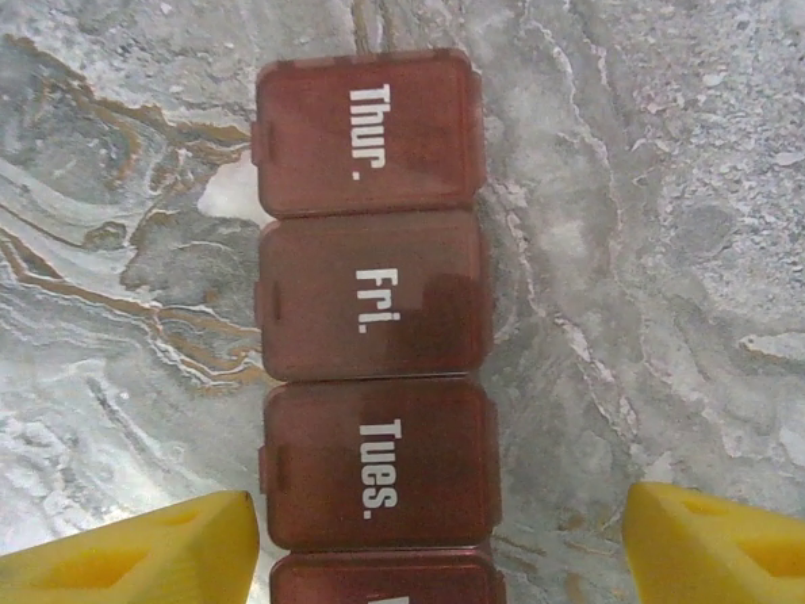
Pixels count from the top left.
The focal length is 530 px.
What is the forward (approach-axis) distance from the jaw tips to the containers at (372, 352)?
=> 0.9 centimeters
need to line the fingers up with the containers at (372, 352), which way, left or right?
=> Left
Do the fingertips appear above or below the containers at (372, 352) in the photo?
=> Below
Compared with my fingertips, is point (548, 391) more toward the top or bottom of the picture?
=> Top
